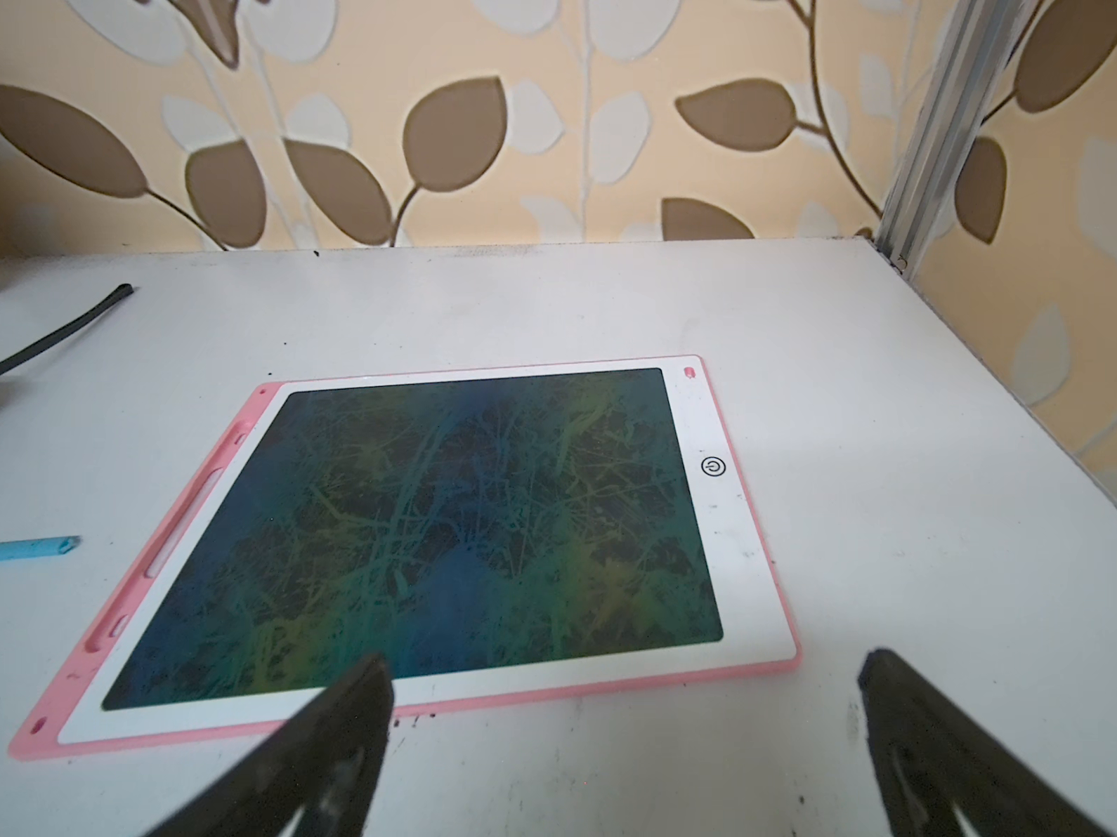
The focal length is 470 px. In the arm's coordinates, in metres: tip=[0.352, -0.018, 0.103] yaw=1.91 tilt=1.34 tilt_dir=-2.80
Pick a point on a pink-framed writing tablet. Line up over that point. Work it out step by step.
Pink-framed writing tablet: pixel (505, 524)
Spot straight below the gripper: (619, 811)
Error right in the picture ≈ -0.055 m
Error up in the picture ≈ 0.102 m
Picture right, in the arm's axes = (cos(yaw), sin(yaw)) = (cos(1.91), sin(1.91)) = (-0.333, 0.943)
Picture up, in the arm's axes = (-sin(yaw), cos(yaw)) = (-0.943, -0.333)
Move = error right × picture right + error up × picture up = -0.055 × (-0.333, 0.943) + 0.102 × (-0.943, -0.333) = (-0.078, -0.086) m
Target = tip + move = (0.352, -0.018) + (-0.078, -0.086) = (0.274, -0.104) m
Length of the move = √((-0.078)² + (-0.086)²) = 0.116 m
Lined up before the move (within 0.02 m)? 0.116 ≥ 0.02, so no
